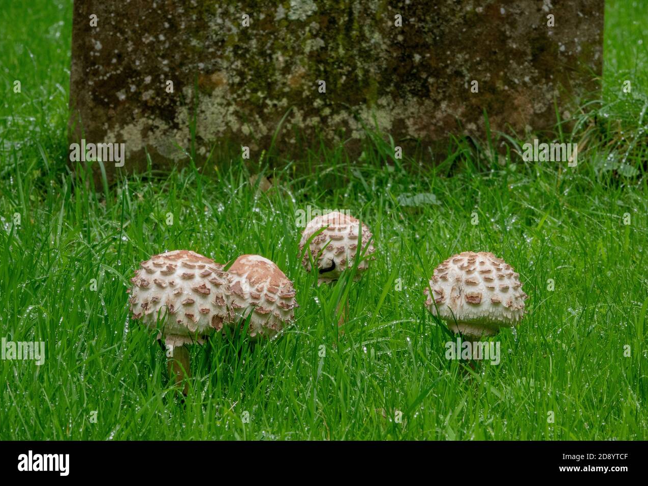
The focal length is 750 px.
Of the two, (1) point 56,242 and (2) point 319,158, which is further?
(2) point 319,158

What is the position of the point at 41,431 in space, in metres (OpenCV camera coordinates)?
(-0.84, 0.56, 2.21)

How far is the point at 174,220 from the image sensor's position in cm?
371

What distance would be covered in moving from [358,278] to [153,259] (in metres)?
0.96

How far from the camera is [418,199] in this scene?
13.9 ft

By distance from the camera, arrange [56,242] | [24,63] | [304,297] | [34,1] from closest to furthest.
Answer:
[304,297]
[56,242]
[24,63]
[34,1]

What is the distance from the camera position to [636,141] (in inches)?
177

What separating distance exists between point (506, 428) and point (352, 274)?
840 millimetres

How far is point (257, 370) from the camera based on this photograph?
255 centimetres

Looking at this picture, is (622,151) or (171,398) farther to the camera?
(622,151)

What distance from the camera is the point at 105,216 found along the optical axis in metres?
4.06

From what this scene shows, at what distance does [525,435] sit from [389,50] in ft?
8.85

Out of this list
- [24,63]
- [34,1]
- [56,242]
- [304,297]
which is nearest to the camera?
[304,297]

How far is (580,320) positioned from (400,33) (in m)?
2.12

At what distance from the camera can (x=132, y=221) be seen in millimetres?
3582

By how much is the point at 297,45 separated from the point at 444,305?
230 cm

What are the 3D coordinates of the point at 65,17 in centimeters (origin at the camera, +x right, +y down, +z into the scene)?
(-260, -227, 751)

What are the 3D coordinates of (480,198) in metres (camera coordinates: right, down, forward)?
(0.86, -0.25, 4.13)

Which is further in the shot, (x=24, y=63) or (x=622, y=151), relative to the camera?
(x=24, y=63)

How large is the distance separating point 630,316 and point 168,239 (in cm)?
209

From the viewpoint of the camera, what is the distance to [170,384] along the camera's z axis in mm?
2509

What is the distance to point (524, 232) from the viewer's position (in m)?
3.98

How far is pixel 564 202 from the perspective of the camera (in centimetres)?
423
